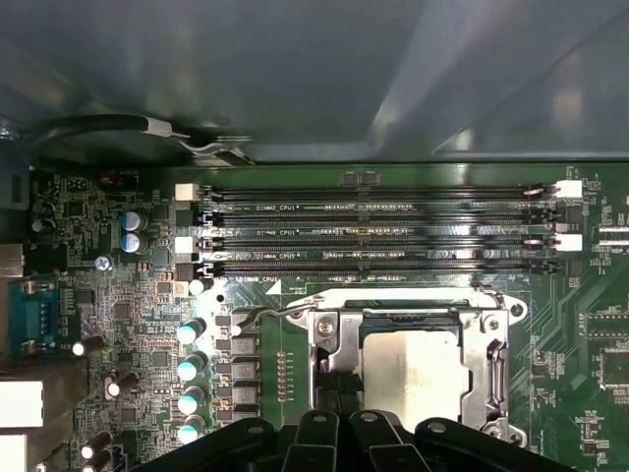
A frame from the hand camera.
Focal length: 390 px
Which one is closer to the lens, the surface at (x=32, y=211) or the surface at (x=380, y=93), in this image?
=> the surface at (x=380, y=93)
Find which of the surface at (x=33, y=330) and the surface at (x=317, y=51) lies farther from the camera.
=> the surface at (x=33, y=330)
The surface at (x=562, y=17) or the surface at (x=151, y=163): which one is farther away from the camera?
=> the surface at (x=151, y=163)
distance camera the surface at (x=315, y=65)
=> 84 mm
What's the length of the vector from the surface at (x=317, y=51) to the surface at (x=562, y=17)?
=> 42 mm
